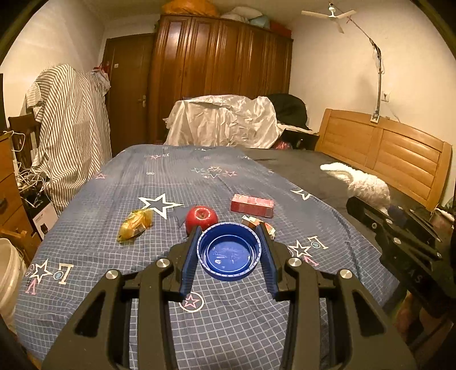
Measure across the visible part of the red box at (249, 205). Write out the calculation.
Real size ~ 12.5 cm
Endpoints: (231, 202), (273, 209)
Size in pixels = sqrt((273 - 231)**2 + (209 - 202)**2) = 43 px
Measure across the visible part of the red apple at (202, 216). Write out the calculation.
Real size ~ 7.4 cm
Endpoints: (184, 222), (215, 213)
Size in pixels = sqrt((215 - 184)**2 + (222 - 213)**2) = 32 px
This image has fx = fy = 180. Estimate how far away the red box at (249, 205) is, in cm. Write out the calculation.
Depth = focal length * real size / size in pixels = 180 * 12.5 / 43 = 52.3 cm
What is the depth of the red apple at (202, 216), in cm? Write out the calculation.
Depth = focal length * real size / size in pixels = 180 * 7.4 / 32 = 41.6 cm
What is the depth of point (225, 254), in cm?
11.0
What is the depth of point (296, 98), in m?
1.904
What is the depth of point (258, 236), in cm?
11.1
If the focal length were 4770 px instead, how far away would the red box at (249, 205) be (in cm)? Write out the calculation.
Depth = focal length * real size / size in pixels = 4770 * 12.5 / 43 = 1386.6 cm
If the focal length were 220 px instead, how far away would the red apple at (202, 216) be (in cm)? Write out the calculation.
Depth = focal length * real size / size in pixels = 220 * 7.4 / 32 = 50.9 cm
